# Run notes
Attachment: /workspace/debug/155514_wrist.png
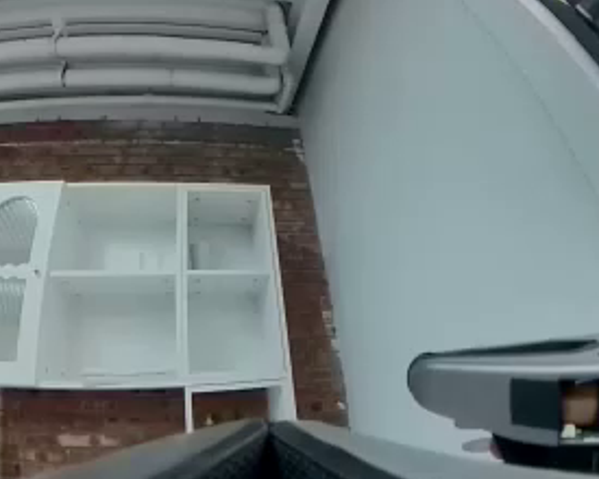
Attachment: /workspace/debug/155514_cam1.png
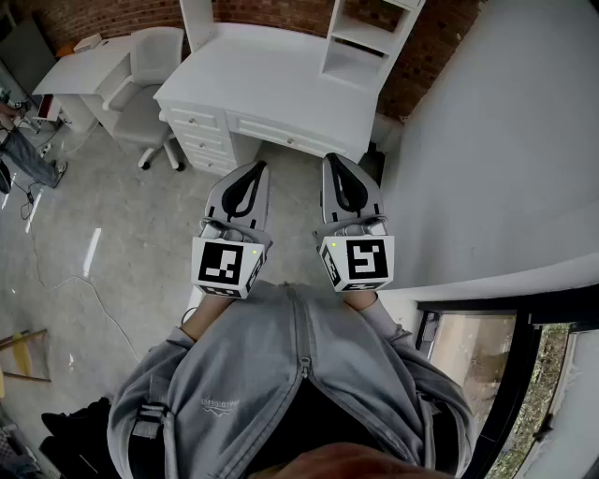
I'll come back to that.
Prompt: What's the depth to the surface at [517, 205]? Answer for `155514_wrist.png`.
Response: 25.9 inches from the camera.

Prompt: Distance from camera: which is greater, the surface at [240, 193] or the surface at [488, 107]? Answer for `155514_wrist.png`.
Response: Farther: the surface at [240, 193]

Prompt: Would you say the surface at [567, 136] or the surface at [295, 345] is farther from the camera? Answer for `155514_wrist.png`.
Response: The surface at [295, 345], by depth.

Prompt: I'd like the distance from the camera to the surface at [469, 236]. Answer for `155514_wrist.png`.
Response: I'd estimate 30.7 inches.

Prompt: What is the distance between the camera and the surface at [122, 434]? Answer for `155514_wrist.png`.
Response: Around 35.8 inches.

